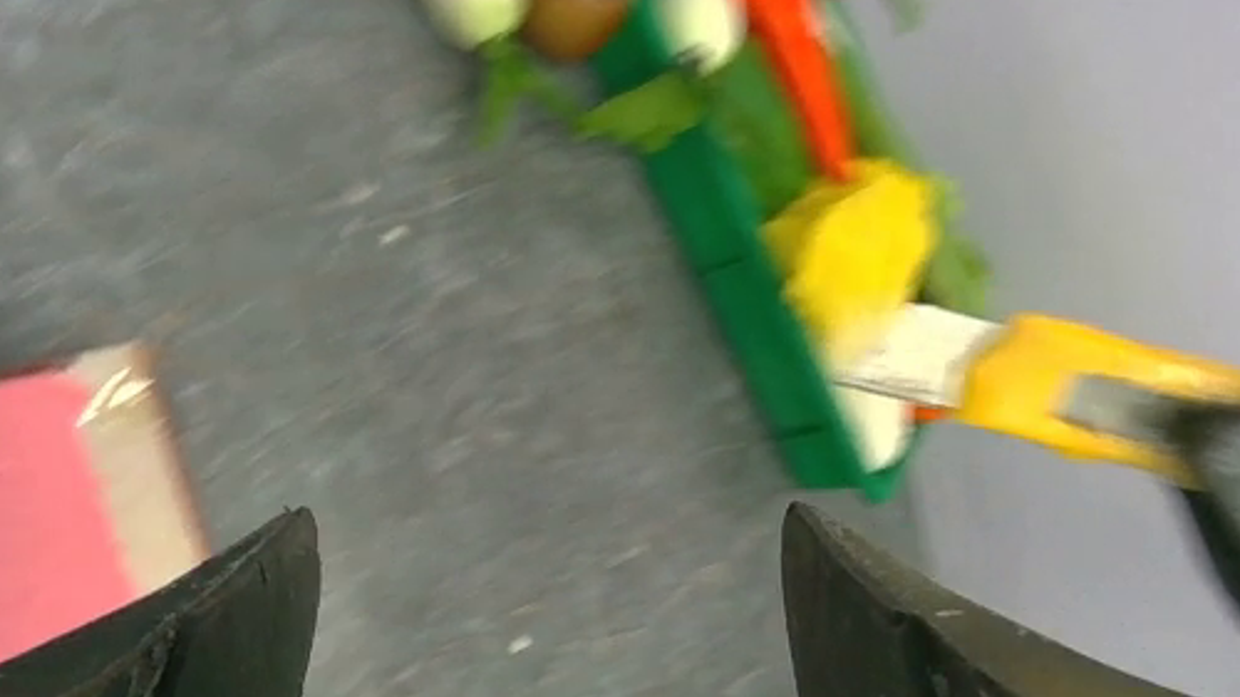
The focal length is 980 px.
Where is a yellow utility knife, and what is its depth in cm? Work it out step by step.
Pixel: (1080, 390)
Edges: (1069, 457), (1103, 330)
Size in the image = √((1103 - 1069)² + (457 - 330)²) = 131 px
Actual size ≈ 2.4 cm
Depth = focal length · actual size / size in the image = 980 · 2.4 / 131 = 18.0 cm
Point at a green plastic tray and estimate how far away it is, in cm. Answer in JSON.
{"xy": [705, 197], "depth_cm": 58.1}
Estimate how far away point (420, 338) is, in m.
0.46
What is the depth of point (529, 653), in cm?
47.2
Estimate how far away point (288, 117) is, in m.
0.42
